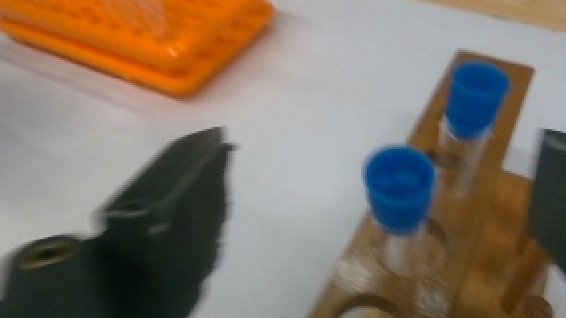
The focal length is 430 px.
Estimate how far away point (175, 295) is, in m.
0.07
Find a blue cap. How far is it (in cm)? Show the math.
Pixel: (398, 167)
Endpoints: (399, 148), (399, 233)
Apparent span = 233 - 148 = 85 px
Real span: about 2.1 cm
Distance = focal length * real span / apparent span = 430 * 2.1 / 85 = 10.6 cm
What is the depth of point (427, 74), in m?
0.33
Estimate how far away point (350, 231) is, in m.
0.23
